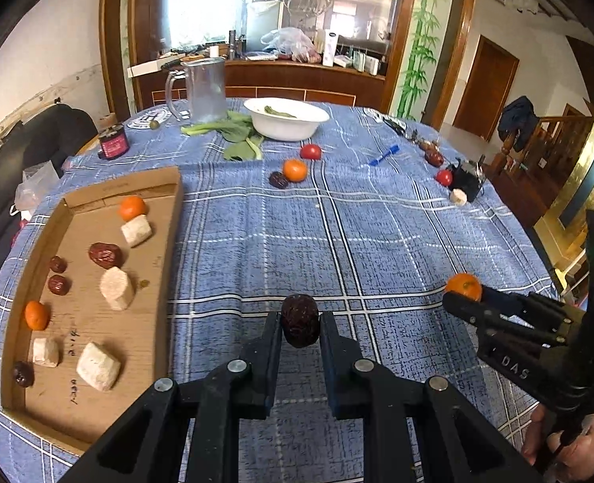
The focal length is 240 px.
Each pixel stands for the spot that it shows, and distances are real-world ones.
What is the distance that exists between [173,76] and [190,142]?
147 millimetres

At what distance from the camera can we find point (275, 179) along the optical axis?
305 mm

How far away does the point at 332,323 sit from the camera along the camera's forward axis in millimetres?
105

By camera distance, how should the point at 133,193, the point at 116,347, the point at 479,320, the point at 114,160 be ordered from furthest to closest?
the point at 114,160
the point at 133,193
the point at 116,347
the point at 479,320

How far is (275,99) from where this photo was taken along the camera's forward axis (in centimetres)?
43.5

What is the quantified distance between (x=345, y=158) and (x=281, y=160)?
0.375 feet

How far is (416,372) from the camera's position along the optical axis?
0.163 m

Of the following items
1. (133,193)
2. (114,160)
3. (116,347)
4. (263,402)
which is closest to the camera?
(263,402)

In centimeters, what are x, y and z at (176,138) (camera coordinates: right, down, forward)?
(-23.3, -20.3, 40.4)

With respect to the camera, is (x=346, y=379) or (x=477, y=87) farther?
(x=477, y=87)

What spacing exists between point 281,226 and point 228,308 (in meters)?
0.108

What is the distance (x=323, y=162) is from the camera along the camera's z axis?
357 mm

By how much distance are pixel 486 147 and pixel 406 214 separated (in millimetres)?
4638

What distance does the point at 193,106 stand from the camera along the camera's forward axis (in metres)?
0.398

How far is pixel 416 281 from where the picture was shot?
0.228 meters

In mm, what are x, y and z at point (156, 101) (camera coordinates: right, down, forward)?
(-713, -720, 941)

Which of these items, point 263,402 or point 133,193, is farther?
point 133,193

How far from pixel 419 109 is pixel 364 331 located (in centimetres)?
117.4

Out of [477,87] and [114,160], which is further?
[477,87]

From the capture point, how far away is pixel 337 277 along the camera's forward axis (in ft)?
0.738

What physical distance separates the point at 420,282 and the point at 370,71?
89.0cm

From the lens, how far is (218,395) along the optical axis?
0.202 feet

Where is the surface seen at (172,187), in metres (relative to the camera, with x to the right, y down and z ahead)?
(-0.159, -0.071, 0.278)
